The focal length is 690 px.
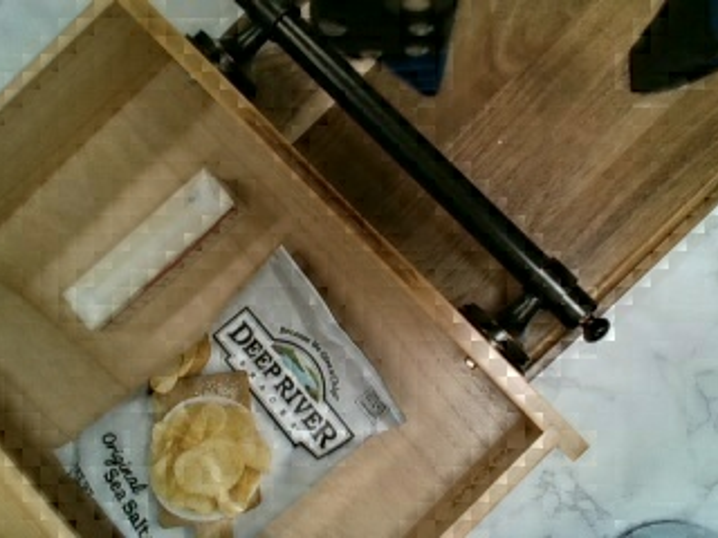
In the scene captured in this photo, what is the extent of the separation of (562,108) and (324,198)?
0.18 metres

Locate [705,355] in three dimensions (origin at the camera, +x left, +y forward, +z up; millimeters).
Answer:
(-220, 430, -55)

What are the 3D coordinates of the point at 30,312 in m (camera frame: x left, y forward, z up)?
(0.213, 0.466, -0.028)

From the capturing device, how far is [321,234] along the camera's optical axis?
0.44m

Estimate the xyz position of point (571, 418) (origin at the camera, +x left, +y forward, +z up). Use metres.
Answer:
(-0.136, 0.439, -0.096)

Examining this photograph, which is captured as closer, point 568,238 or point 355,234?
point 355,234

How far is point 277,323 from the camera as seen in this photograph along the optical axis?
420mm

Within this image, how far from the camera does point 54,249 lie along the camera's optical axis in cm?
46.9

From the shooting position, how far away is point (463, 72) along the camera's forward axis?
457 millimetres

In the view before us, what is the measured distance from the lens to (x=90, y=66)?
418 mm

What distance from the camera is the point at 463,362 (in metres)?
0.42

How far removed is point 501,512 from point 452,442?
6.2cm

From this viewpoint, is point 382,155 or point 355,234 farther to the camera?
point 382,155

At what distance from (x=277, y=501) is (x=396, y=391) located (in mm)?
94

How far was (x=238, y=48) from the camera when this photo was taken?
1.309 ft

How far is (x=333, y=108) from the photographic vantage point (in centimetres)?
46.7

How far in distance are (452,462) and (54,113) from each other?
32.0 cm

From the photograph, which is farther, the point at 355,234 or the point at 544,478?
the point at 544,478

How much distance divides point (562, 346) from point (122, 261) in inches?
10.89

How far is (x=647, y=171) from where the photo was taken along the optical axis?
0.43 meters

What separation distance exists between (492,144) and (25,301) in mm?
321
